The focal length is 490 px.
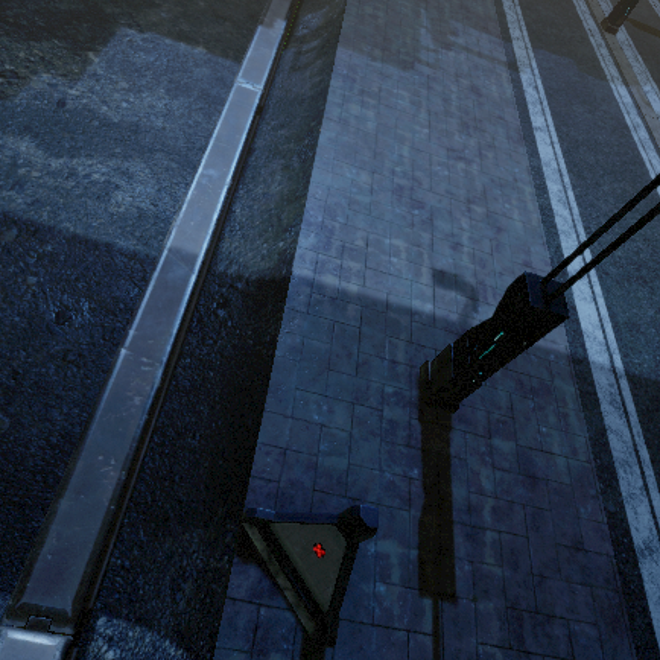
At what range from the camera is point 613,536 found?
6.95 meters

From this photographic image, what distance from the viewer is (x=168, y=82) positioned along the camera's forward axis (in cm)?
1067

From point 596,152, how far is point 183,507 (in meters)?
13.1

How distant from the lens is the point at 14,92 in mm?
9101

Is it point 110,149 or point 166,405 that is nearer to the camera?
point 166,405

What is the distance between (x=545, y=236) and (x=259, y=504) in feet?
26.1

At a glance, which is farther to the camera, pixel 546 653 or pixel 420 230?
pixel 420 230

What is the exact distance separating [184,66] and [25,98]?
3.69 m

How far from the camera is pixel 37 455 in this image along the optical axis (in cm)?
611

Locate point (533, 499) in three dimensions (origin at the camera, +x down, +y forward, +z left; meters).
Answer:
(2.28, 6.83, -2.74)

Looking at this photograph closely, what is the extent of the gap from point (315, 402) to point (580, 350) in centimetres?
507

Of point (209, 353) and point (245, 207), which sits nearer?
point (209, 353)

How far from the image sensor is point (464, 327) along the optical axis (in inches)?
319

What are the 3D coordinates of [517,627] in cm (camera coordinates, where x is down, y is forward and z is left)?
(343, 589, -216)

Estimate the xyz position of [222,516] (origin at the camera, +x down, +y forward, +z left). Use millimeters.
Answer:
(2182, 5791, 1278)

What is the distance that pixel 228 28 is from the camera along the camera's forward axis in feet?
41.4

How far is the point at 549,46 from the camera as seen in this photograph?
15.9m

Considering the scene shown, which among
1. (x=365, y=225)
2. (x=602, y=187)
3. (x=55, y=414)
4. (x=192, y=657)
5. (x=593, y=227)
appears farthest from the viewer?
(x=602, y=187)

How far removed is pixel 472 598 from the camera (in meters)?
5.88

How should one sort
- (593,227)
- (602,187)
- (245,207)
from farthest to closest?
(602,187) > (593,227) > (245,207)

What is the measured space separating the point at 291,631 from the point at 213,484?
6.16ft

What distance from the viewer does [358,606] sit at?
17.8 ft

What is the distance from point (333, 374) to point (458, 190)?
543 centimetres
